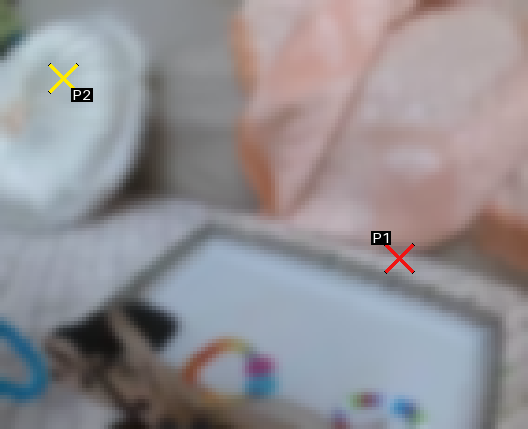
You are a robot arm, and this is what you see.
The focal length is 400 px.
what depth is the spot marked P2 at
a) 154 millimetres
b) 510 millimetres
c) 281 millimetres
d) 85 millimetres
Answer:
b)
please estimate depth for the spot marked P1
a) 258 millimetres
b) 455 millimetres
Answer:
b)
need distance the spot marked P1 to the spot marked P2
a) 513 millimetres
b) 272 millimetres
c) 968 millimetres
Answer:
a)
